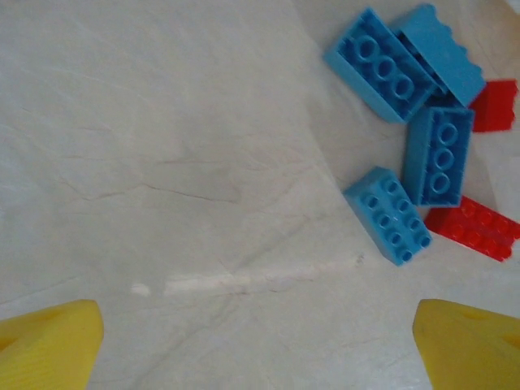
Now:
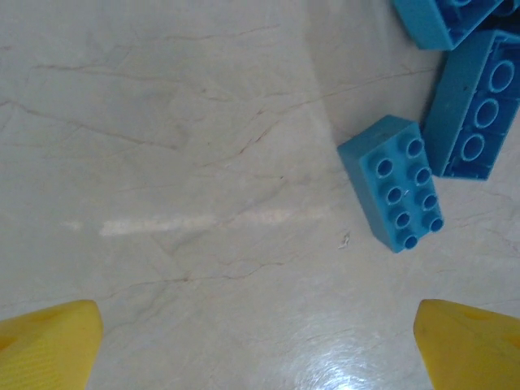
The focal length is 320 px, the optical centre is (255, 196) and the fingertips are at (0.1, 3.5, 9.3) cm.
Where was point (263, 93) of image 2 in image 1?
[285, 162]
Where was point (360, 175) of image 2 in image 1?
[358, 209]
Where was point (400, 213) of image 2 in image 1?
[392, 234]
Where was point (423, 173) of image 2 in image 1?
[404, 204]
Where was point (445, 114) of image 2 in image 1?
[414, 162]
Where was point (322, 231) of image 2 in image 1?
[341, 253]
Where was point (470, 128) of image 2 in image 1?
[435, 170]
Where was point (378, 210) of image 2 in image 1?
[377, 233]
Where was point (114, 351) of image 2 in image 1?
[197, 349]
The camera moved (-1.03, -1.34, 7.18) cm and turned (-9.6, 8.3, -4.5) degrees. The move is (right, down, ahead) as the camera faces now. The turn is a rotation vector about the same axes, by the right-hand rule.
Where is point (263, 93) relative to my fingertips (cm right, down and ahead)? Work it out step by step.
Match in image 1: (285, 162)
Lens distortion: small
With the camera's turn undone = (285, 162) rotated by (9.6, -8.3, 4.5) degrees = (244, 107)
Disparity in x = 244 - 263 = -19 px
Pixels from centre = 244 - 255 = -11 px
Depth = (focal length * move right - pixels from centre * move ahead) / disparity = (320 * (-1.03) - (-11) * 7.18) / (-19) = (-329.6 - (-78.98)) / (-19) = -250.62 / (-19) = 13.2 cm
Right of the camera = (x - centre x) * depth / focal length = (263 - 255) * 13.2 / 320 = 0.3 cm
Down from the camera = (y - centre y) * depth / focal length = (93 - 196) * 13.2 / 320 = -4.2 cm
Offset = (right, down, depth) - fingertips = (0.3, -4.2, 13.2) - (0.1, 3.5, 9.3) = (0.2, -7.7, 3.9) cm
If I closed now, would that point be between the fingertips? no
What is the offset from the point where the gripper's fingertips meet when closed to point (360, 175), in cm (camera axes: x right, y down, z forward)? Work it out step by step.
Match in image 1: (358, 209)
Lens distortion: small
With the camera's turn undone = (358, 209) rotated by (9.6, -8.3, 4.5) degrees = (310, 162)
Disparity in x = 310 - 360 = -50 px
Pixels from centre = 310 - 255 = 55 px
Depth = (focal length * move right - pixels from centre * move ahead) / disparity = (320 * (-1.03) - 55 * 7.18) / (-50) = (-329.6 - 394.9) / (-50) = -724.5 / (-50) = 14.5 cm
Right of the camera = (x - centre x) * depth / focal length = (360 - 255) * 14.5 / 320 = 4.8 cm
Down from the camera = (y - centre y) * depth / focal length = (175 - 196) * 14.5 / 320 = -1.0 cm
Offset = (right, down, depth) - fingertips = (4.8, -1.0, 14.5) - (0.1, 3.5, 9.3) = (4.7, -4.5, 5.2) cm
If I closed now, would that point be between the fingertips? no
